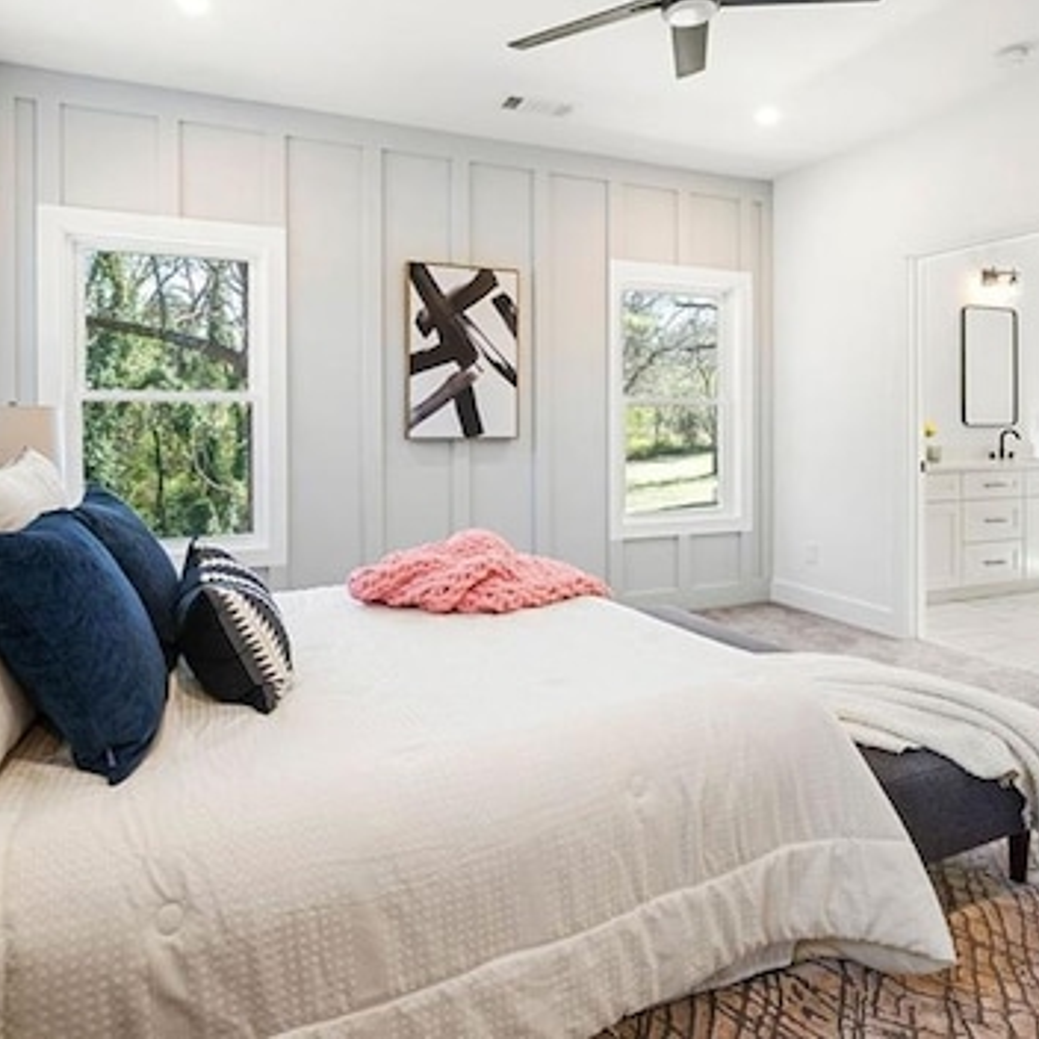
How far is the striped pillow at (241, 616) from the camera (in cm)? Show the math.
Edges: (226, 550), (226, 704)
Physical size ~ 32.3 cm
Size in pixels = 704 - 550 = 154 px
Focal length ~ 820 px
Depth = focal length * physical size / size in pixels = 820 * 32.3 / 154 = 172.0 cm
